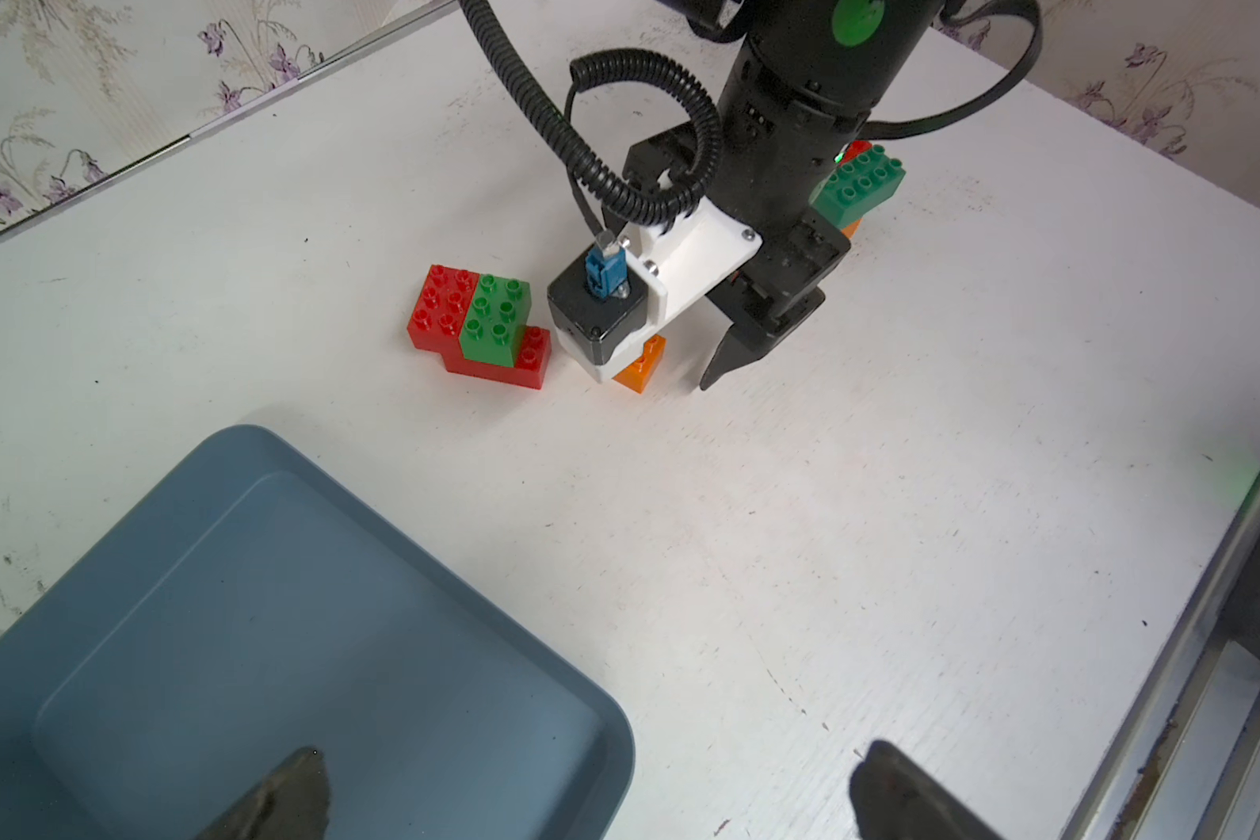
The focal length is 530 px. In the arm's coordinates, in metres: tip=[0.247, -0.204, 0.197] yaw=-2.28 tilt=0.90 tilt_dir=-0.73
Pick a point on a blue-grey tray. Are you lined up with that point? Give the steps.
Blue-grey tray: pixel (273, 575)
Spot straight below the gripper: (589, 746)
Gap right in the picture ≈ -0.174 m
Gap up in the picture ≈ 0.080 m
Picture right, in the arm's axes = (cos(yaw), sin(yaw)) = (cos(-2.28), sin(-2.28)) = (-0.651, -0.759)
Picture up, in the arm's axes = (-sin(yaw), cos(yaw)) = (0.759, -0.651)
Move = gap right × picture right + gap up × picture up = -0.174 × (-0.651, -0.759) + 0.080 × (0.759, -0.651) = (0.174, 0.080) m
Goal = tip + move = (0.247, -0.204) + (0.174, 0.080) = (0.421, -0.124) m
Length of the move = √(0.174² + 0.080²) = 0.192 m
Lined up (within 0.02 m)? 0.192 ≥ 0.02, so no
